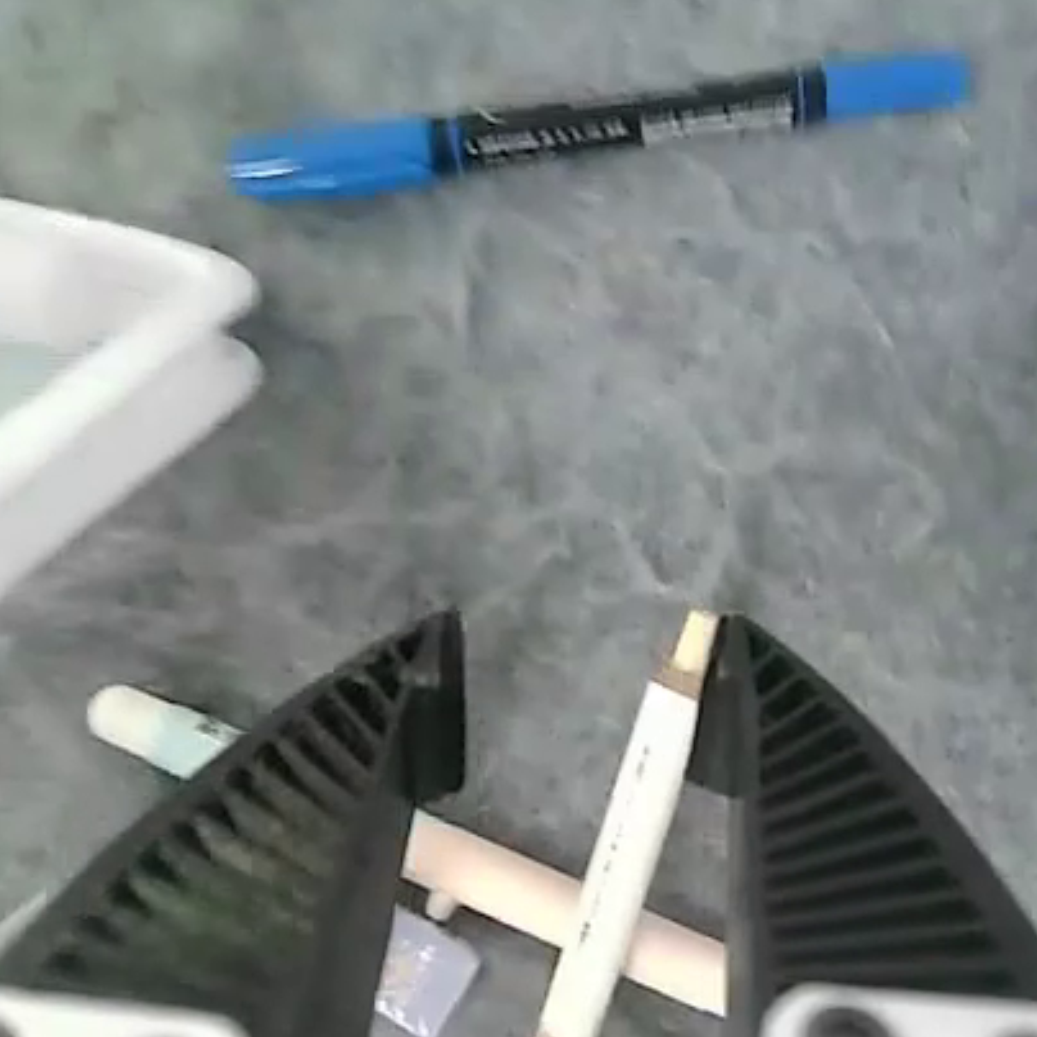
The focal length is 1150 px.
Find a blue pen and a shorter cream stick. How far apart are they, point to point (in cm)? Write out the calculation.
Blue pen: pixel (591, 121), depth ≈ 23.3 cm
Shorter cream stick: pixel (501, 881), depth ≈ 21.4 cm
Difference across the image ≈ 14.7 cm
Depth difference = 23.3 - 21.4 = 1.9 cm
Straight-line distance = sqrt(difference across the image^2 + depth difference^2) = sqrt(14.7^2 + 1.9^2) = 14.8 cm
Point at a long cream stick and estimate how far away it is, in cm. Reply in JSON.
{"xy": [622, 866], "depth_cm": 19.6}
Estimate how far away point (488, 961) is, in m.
0.22
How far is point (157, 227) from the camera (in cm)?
24.5
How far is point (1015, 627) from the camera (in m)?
0.21
